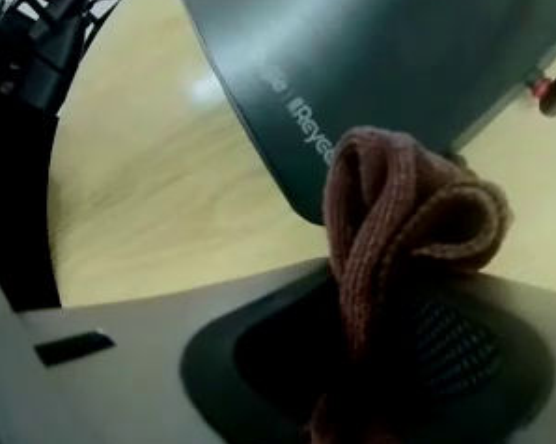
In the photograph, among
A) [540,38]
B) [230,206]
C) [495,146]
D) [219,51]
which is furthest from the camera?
[230,206]

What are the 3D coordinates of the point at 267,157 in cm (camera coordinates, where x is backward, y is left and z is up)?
(-11.0, 0.5, 2.4)

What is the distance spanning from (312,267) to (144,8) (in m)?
0.31

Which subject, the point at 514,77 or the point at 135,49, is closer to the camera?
the point at 514,77

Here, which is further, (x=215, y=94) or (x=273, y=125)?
(x=215, y=94)

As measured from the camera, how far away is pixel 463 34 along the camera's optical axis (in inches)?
2.98

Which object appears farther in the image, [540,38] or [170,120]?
[170,120]

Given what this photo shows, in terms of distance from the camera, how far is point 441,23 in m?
0.08

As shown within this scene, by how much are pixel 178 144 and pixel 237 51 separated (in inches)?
3.44

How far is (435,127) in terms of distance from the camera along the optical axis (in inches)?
3.23

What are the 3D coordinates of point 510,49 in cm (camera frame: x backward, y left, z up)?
(-6.7, -8.7, 6.1)

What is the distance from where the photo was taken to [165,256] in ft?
0.62

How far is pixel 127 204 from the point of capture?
208mm

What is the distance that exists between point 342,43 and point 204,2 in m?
0.10

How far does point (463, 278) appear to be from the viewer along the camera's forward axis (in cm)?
8.0

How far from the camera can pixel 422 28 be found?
83 millimetres

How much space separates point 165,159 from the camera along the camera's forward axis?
0.19 metres

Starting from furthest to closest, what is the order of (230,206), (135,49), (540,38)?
(135,49) > (230,206) > (540,38)

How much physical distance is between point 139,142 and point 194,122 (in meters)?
0.05

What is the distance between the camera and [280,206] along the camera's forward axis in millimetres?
156

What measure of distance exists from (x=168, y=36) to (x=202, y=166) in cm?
13.3

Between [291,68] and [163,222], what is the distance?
0.13 m

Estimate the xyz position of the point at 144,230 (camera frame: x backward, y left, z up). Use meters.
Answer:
(-0.199, 0.089, -0.009)
